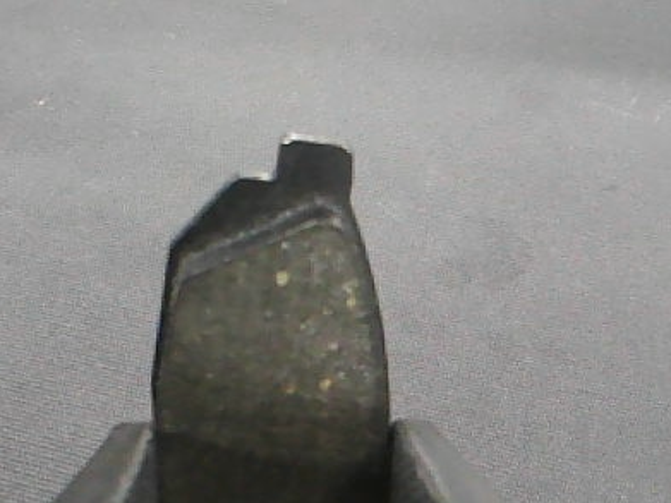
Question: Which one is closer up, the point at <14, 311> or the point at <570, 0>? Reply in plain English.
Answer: Comparing the point at <14, 311> and the point at <570, 0>, the smaller distance from the camera belongs to the point at <14, 311>.

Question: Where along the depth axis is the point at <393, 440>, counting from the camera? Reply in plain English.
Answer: The range from the camera to the point at <393, 440> is 11.3 cm.

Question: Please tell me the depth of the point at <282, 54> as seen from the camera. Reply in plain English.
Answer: The estimated depth of the point at <282, 54> from the camera is 63.1 cm.

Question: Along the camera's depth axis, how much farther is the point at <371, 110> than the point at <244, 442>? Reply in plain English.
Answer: The depth of the point at <371, 110> exceeds that of the point at <244, 442> by 45.9 cm.

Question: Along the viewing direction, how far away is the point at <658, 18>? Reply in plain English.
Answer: The point at <658, 18> has a depth from the camera of 68.4 cm.

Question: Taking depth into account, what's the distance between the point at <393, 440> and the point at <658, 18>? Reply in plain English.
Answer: distance from the point at <393, 440> to the point at <658, 18> is roughly 65.2 cm

